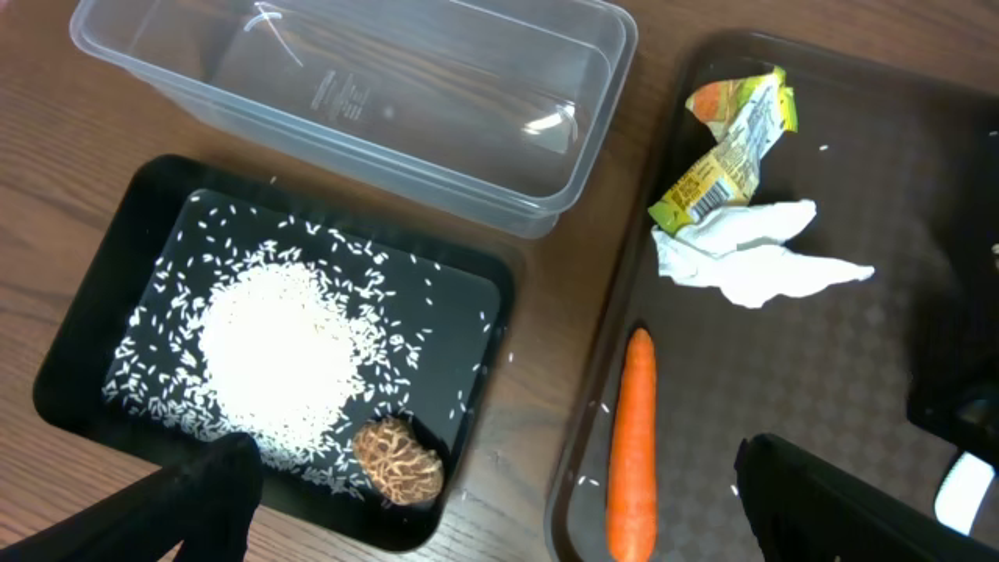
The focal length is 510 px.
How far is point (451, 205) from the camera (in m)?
0.344
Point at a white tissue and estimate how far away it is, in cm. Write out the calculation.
Pixel: (726, 255)
Opposite edges: (755, 207), (771, 297)
Apparent size = sqrt((771 - 755)**2 + (297 - 207)**2) = 91 px
Real size ~ 6.1 cm
Distance = focal length * real size / apparent size = 510 * 6.1 / 91 = 34.2 cm
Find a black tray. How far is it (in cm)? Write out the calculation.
Pixel: (792, 369)
Opposite edges: (613, 283), (914, 367)
Apparent size = sqrt((914 - 613)**2 + (367 - 283)**2) = 313 px
Real size ~ 20.9 cm
Distance = focal length * real size / apparent size = 510 * 20.9 / 313 = 34.1 cm
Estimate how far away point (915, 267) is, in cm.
35.1
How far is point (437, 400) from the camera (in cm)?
34.2
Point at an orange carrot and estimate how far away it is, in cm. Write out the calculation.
Pixel: (632, 520)
Opposite edges: (612, 444), (654, 444)
Apparent size = 654 - 612 = 42 px
Real size ~ 2.6 cm
Distance = focal length * real size / apparent size = 510 * 2.6 / 42 = 31.6 cm
